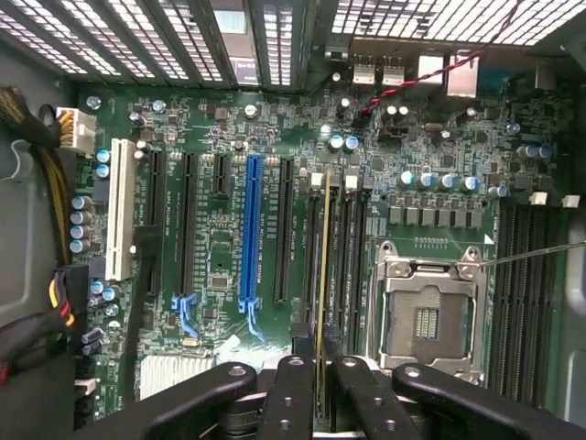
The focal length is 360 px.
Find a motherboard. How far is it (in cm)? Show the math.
Pixel: (239, 217)
Edges: (73, 251), (499, 251)
Size in the image = 499 - 73 = 426 px
True size ~ 27.3 cm
Distance from the camera = focal length * true size / size in the image = 360 * 27.3 / 426 = 23.1 cm
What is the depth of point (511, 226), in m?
0.23
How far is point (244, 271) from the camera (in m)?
0.22
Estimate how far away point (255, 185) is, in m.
0.22
